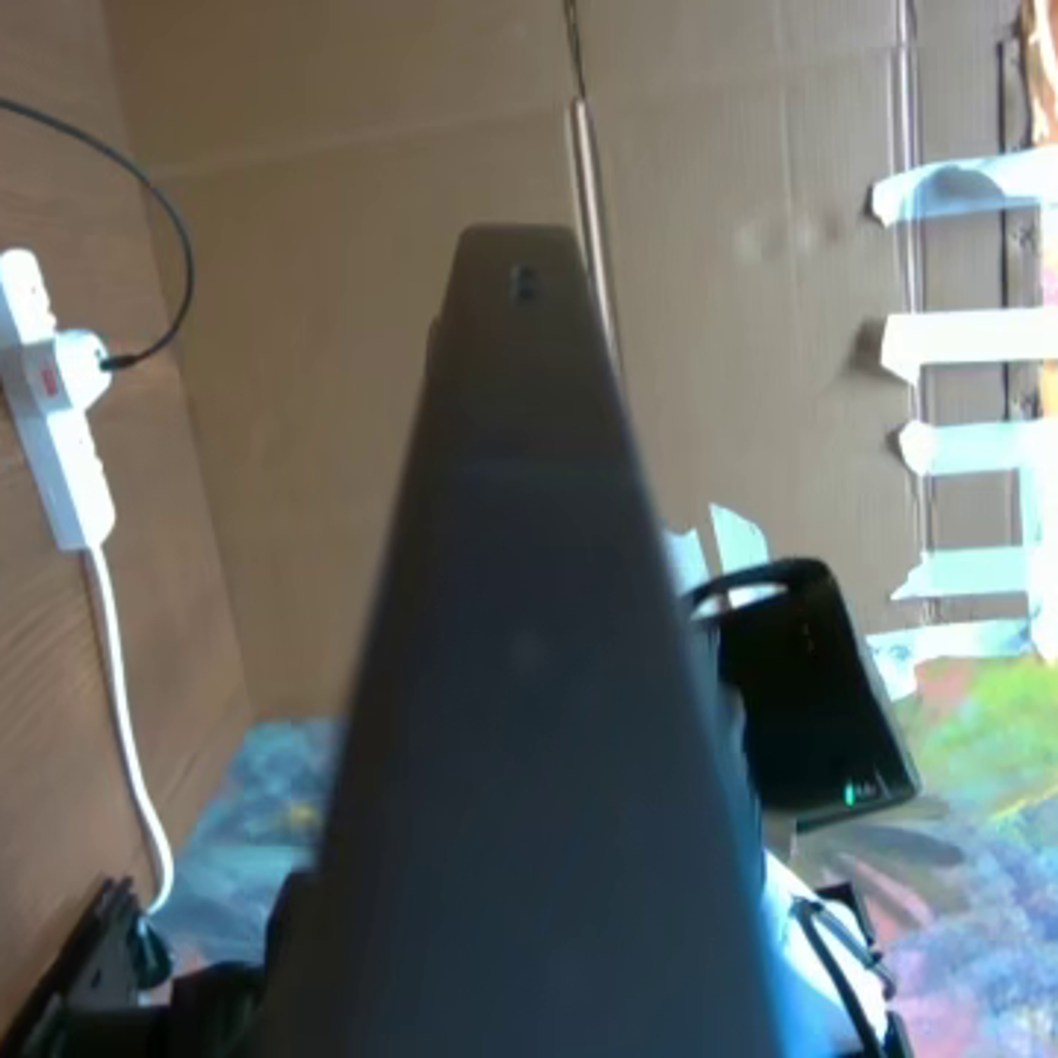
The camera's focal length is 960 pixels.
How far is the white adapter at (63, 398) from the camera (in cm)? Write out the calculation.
True size ~ 20.5 cm
Edge pixels: (12, 252), (110, 529)
Apparent size = sqrt((110 - 12)**2 + (529 - 252)**2) = 294 px
Depth = focal length * true size / apparent size = 960 * 20.5 / 294 = 66.9 cm
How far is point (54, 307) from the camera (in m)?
0.733
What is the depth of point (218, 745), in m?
0.963
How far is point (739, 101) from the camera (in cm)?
91.9
